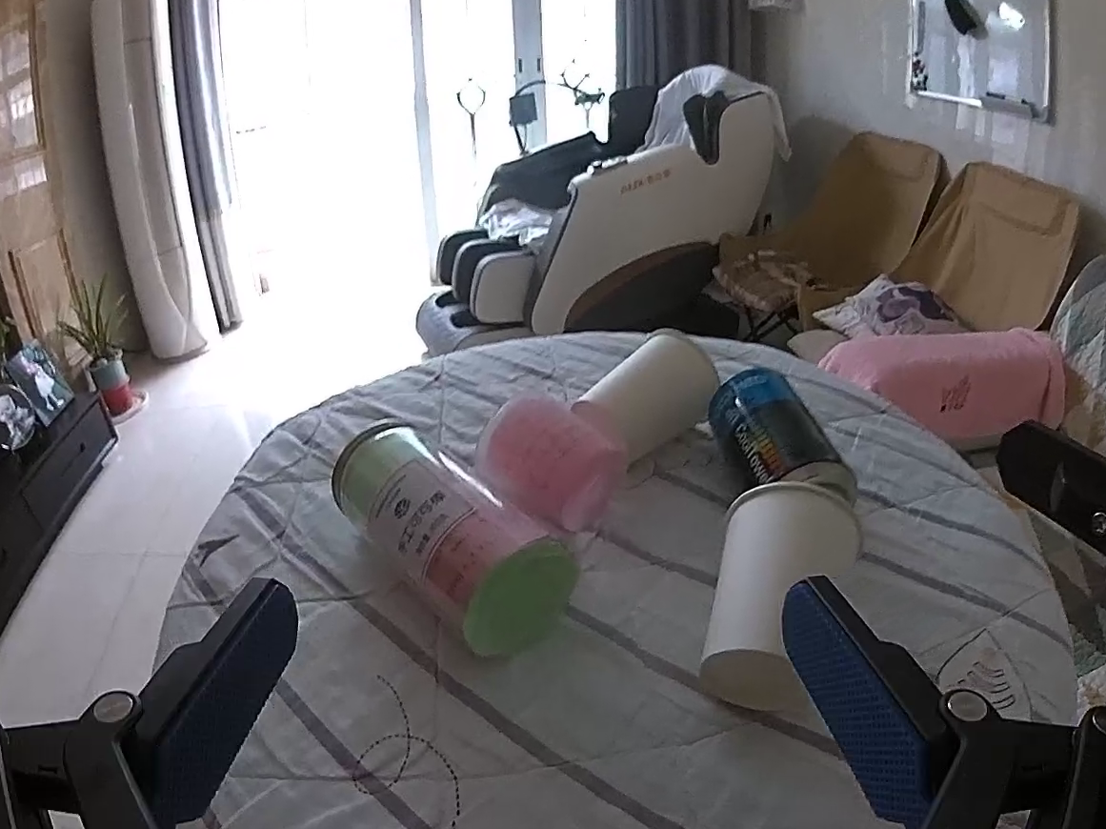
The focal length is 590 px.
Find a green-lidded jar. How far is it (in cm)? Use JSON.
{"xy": [454, 538], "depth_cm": 25.0}
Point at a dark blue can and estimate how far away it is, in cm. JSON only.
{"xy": [778, 432], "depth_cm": 31.8}
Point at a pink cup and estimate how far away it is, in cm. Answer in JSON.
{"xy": [554, 460], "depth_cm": 32.1}
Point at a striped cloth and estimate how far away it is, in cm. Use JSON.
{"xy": [549, 785], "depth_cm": 20.2}
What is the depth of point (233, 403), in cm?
191.8
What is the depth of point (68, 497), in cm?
136.0
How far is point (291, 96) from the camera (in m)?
2.539
